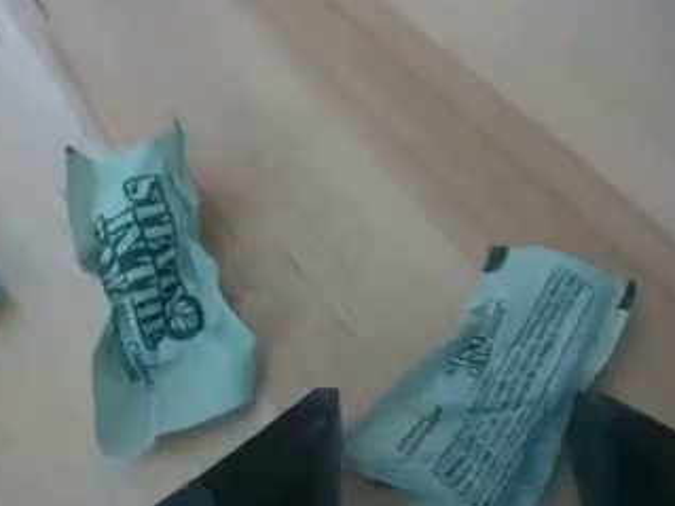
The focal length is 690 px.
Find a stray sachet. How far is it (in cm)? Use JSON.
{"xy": [496, 401], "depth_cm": 10.8}
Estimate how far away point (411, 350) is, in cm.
11.9
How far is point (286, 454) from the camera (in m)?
0.08
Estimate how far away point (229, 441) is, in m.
0.11
